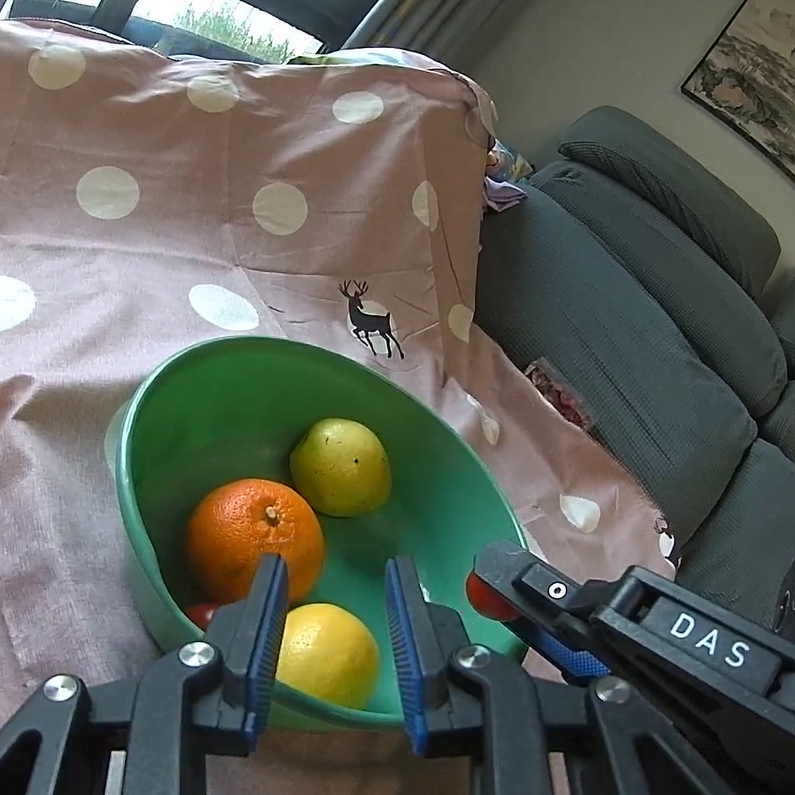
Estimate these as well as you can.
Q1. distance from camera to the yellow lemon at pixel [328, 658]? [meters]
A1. 0.154 m

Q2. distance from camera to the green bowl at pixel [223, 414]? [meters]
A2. 0.235 m

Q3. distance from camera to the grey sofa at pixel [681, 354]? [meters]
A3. 0.578 m

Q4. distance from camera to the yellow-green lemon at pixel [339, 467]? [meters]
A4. 0.237 m

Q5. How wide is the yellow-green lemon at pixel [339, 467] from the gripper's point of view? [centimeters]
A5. 5.5 cm

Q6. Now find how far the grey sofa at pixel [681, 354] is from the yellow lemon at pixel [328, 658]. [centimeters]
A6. 72.7 cm

